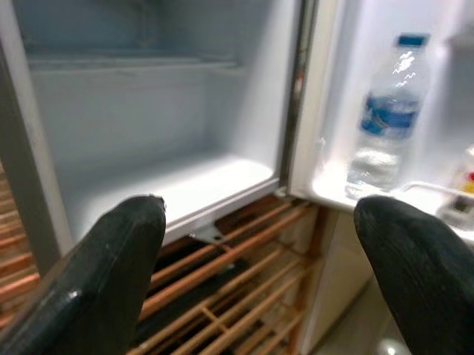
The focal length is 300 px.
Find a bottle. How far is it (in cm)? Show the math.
Location: (394, 100)
Edges: (364, 107), (413, 124)
Apparent span = sqrt((413 - 364)^2 + (124 - 107)^2) = 52 px
Real span: about 6.0 cm
Depth = focal length * real span / apparent span = 300 * 6.0 / 52 = 34.6 cm
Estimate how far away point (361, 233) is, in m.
0.096
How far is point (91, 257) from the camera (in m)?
0.061
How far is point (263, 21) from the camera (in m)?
0.469
